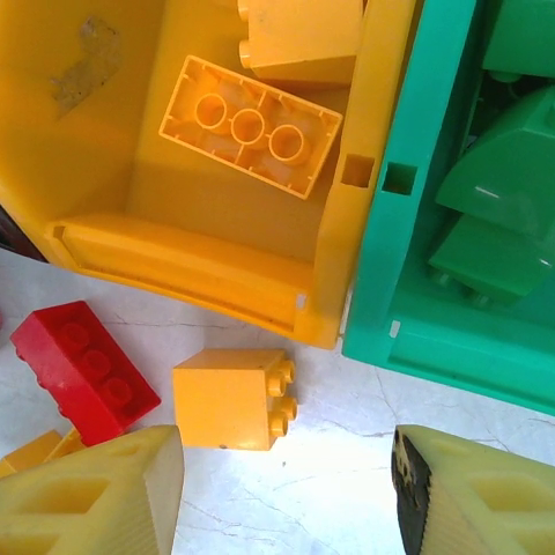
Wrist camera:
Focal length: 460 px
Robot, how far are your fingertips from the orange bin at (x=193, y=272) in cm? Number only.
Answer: 7.9
